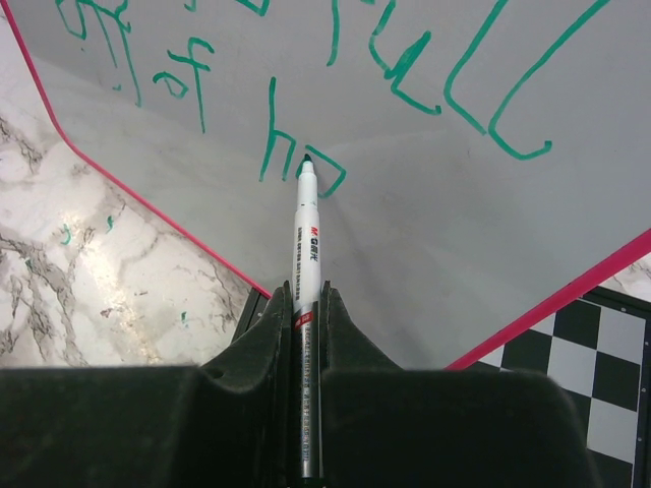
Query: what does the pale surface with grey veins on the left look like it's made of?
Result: marble, or something marble-look
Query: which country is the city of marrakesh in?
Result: morocco
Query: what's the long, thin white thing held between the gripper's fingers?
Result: a marker pen
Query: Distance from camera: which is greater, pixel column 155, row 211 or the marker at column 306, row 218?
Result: pixel column 155, row 211
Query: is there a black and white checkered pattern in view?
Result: yes, at the lower right
